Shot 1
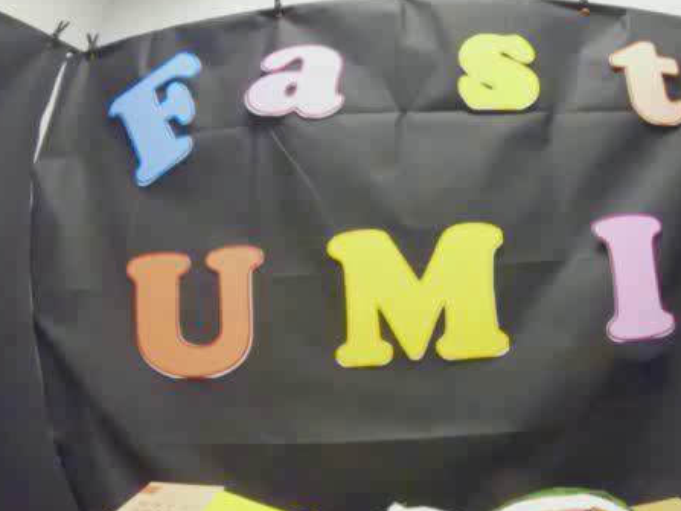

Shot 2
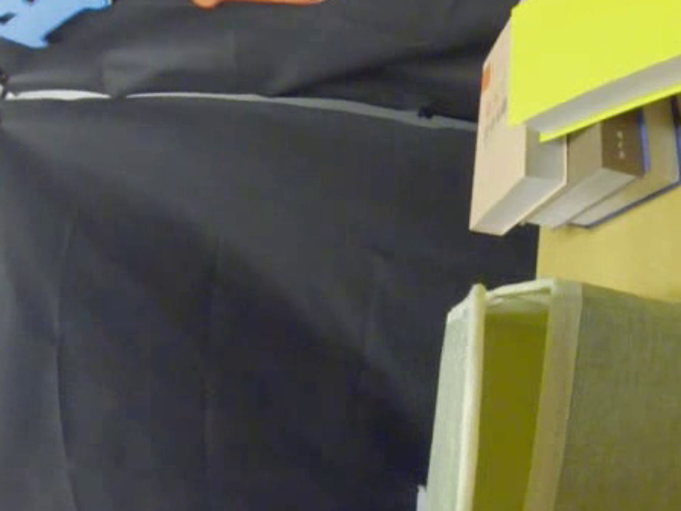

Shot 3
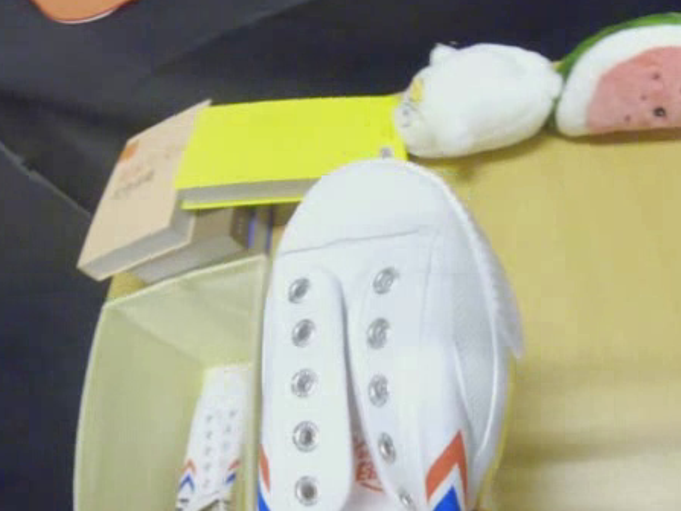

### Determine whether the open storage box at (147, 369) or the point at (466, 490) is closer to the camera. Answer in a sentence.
The point at (466, 490) is closer to the camera.

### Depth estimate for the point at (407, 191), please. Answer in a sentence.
It's 6 inches away.

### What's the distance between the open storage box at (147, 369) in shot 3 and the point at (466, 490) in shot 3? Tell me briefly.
Estimated: 15 inches.

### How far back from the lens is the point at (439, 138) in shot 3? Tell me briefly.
About 20 inches from the camera.

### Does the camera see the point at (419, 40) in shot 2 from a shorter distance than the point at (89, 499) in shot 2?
Yes

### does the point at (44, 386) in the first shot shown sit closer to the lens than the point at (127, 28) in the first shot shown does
Yes

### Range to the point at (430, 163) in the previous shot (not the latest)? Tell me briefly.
37 inches, roughly.

